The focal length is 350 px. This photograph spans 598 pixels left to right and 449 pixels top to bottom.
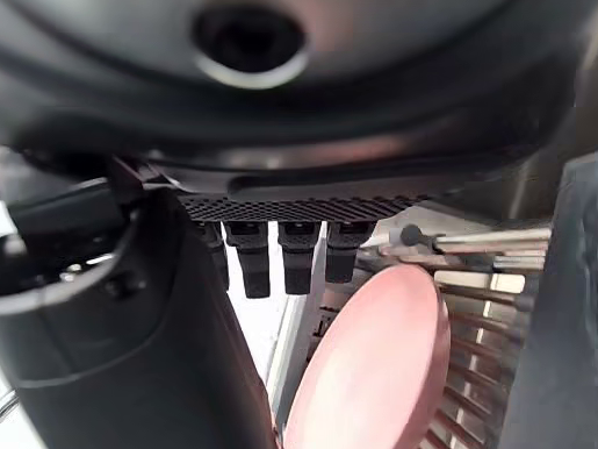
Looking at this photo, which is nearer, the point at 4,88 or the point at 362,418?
the point at 4,88

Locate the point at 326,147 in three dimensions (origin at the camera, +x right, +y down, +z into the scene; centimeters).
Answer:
(0.4, -1.2, 5.5)

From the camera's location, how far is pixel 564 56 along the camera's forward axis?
0.168ft

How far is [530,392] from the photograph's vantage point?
0.207 ft

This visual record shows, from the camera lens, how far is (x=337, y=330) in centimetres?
40.0

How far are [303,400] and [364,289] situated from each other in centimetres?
15.3

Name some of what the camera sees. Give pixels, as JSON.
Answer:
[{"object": "plate", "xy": [373, 389]}]

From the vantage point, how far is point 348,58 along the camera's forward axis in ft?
0.152

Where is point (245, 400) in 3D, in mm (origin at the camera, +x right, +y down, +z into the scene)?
(-11, 35, 66)

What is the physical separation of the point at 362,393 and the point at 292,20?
309 millimetres

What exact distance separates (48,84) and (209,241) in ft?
0.317

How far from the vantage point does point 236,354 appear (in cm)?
6.6

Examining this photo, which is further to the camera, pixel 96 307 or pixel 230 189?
pixel 230 189

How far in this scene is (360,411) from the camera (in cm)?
28.6

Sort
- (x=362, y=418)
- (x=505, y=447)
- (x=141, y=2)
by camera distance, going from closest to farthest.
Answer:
(x=141, y=2) → (x=505, y=447) → (x=362, y=418)

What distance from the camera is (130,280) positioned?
0.050m

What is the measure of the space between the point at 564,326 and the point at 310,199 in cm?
5.5

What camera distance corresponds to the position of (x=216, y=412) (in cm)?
6.0
